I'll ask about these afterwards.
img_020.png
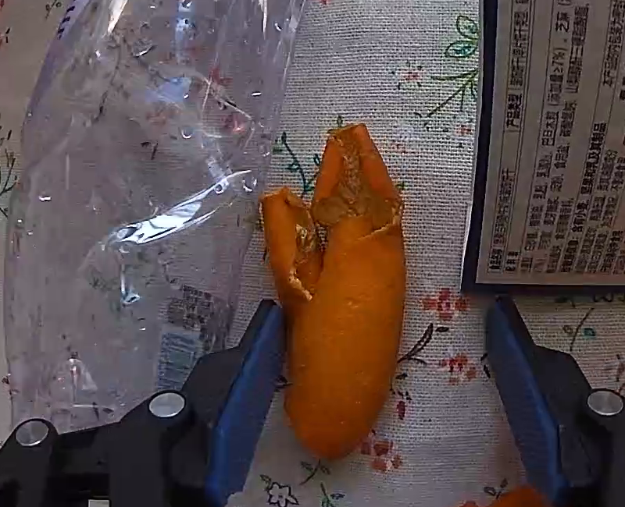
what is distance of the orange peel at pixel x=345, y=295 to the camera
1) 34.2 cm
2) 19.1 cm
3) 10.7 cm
3
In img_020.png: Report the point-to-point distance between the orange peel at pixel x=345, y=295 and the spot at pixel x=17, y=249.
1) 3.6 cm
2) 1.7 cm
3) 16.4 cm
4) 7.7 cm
4
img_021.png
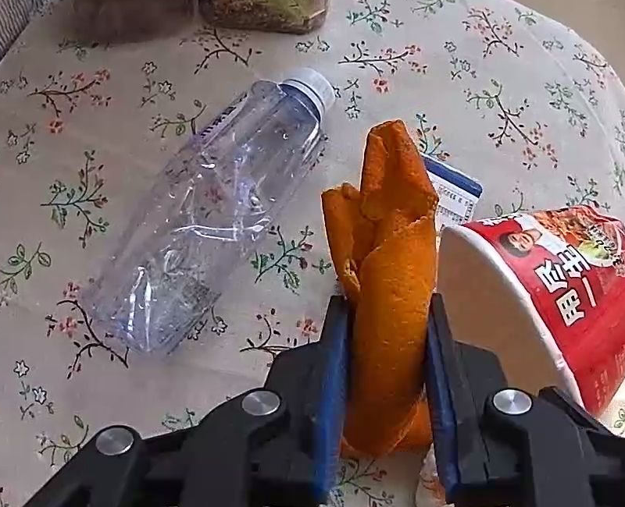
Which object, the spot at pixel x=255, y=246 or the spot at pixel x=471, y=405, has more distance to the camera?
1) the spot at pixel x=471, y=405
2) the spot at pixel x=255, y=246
2
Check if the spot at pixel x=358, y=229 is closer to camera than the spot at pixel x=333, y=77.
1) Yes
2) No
1
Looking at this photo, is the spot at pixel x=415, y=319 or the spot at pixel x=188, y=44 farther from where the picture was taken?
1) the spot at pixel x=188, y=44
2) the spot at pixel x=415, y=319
1
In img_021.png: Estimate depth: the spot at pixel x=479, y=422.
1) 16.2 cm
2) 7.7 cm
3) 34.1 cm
2
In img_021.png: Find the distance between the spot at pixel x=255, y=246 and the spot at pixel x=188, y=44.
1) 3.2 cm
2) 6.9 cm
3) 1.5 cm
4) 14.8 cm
4
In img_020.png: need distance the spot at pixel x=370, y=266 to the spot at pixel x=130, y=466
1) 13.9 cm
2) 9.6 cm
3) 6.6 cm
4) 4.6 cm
3
